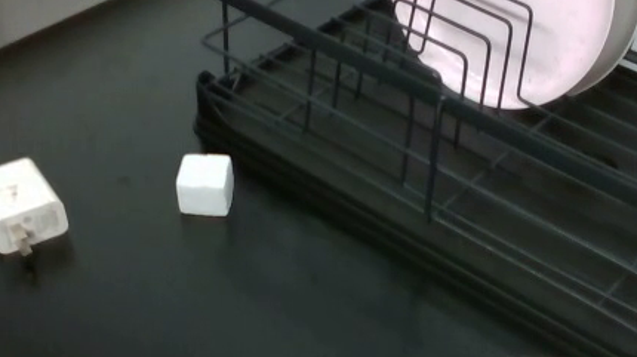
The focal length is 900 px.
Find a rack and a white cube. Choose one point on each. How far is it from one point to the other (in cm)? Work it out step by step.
Rack: at (532, 221), depth ≈ 65.3 cm
White cube: at (206, 179), depth ≈ 62.5 cm
Gap across the image ≈ 23.3 cm
Depth gap = 65.3 − 62.5 = 2.8 cm
Total distance = √(gap across the image² + depth gap²) = √(23.3² + 2.8²) = 23.5 cm
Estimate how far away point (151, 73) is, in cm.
75.1
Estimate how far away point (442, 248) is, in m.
0.62
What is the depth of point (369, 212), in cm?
63.5
